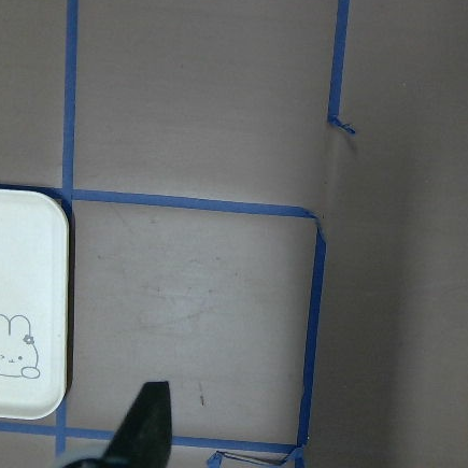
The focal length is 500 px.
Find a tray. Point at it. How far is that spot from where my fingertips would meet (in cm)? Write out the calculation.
Where the fingertips would meet: at (327, 390), depth ≈ 16.0 cm
Tray: at (4, 237), depth ≈ 46.8 cm
Forward = object depth - fingertip depth = 46.8 - 16.0 = 30.8 cm
Right of the fingertips ≈ -27.9 cm
Down from the fingertips ≈ -3.4 cm
Total distance = √(forward² + right² + down²) = √(30.8² + (-27.9)² + (-3.4)²) = 41.7 cm
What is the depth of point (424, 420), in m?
0.494
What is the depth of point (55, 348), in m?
0.480
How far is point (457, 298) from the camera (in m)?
0.478
